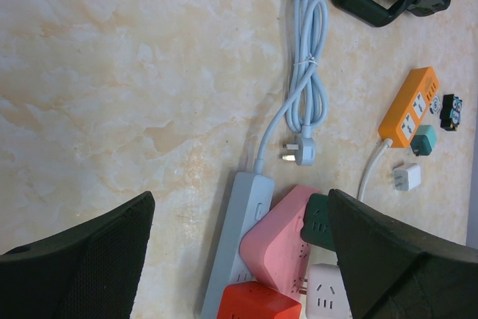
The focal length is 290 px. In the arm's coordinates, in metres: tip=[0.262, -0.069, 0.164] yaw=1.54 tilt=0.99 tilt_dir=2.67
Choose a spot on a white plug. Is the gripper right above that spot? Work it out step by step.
White plug: pixel (406, 173)
Going straight down, the gripper lands at: (156, 177)
Offset right in the image ≈ 0.420 m
Offset up in the image ≈ -0.005 m
Image right, in the arm's axes = (cos(yaw), sin(yaw)) = (cos(1.54), sin(1.54)) = (0.031, 1.000)
Image up, in the arm's axes = (-sin(yaw), cos(yaw)) = (-1.000, 0.031)
Move = offset right × image right + offset up × image up = 0.420 × (0.031, 1.000) + (-0.005) × (-1.000, 0.031) = (0.018, 0.420) m
Target = tip + move = (0.262, -0.069) + (0.018, 0.420) = (0.280, 0.351) m
Distance to move = √(0.018² + 0.420²) = 0.420 m
Lined up (within 0.02 m)? 0.420 ≥ 0.02, so no
